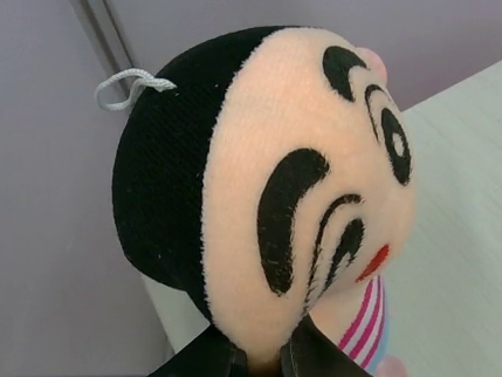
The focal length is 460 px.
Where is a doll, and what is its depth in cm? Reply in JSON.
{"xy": [265, 177], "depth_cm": 9.1}
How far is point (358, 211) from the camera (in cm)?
10.9
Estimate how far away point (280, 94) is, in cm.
9.5
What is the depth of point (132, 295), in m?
0.591
